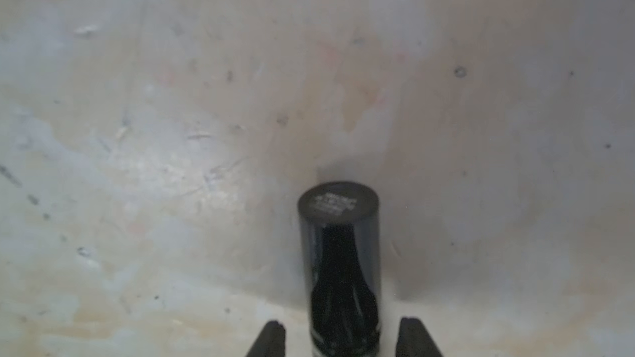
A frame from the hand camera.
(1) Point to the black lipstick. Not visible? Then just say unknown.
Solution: 340,272
